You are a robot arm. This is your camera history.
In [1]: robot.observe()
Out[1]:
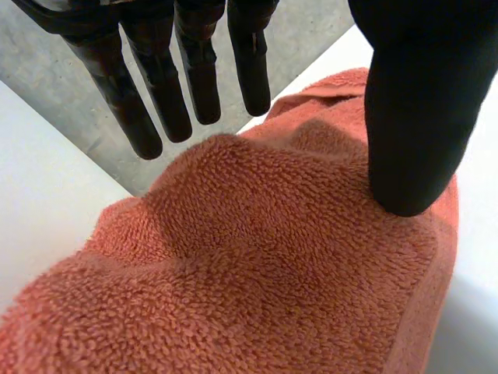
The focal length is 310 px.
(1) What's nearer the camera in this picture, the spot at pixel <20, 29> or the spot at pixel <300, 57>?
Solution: spot at pixel <20, 29>
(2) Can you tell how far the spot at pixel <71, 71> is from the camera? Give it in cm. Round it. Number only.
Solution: 43
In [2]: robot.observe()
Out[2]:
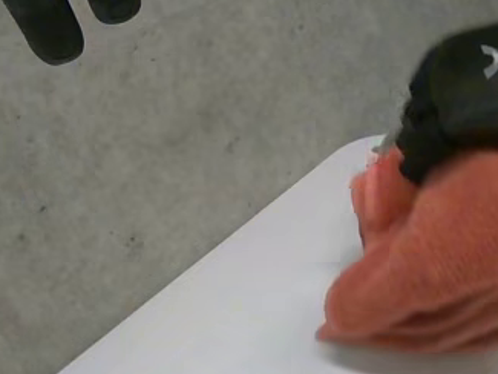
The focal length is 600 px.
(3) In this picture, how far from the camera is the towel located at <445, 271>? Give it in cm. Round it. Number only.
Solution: 38
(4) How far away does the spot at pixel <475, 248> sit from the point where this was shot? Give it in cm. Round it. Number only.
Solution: 37
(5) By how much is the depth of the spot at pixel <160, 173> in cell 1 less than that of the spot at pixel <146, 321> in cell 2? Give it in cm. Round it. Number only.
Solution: 21
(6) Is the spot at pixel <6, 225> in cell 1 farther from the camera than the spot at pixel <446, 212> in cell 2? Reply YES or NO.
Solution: NO
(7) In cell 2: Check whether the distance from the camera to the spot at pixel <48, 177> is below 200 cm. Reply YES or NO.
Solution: YES
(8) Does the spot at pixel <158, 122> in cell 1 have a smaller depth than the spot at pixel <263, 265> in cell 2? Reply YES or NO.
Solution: YES
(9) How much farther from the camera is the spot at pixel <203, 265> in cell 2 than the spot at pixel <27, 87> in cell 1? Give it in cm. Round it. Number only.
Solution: 38
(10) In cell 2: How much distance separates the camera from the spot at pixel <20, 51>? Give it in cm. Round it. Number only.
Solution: 69
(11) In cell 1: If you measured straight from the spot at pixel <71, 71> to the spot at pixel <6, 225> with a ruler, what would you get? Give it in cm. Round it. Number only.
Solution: 26
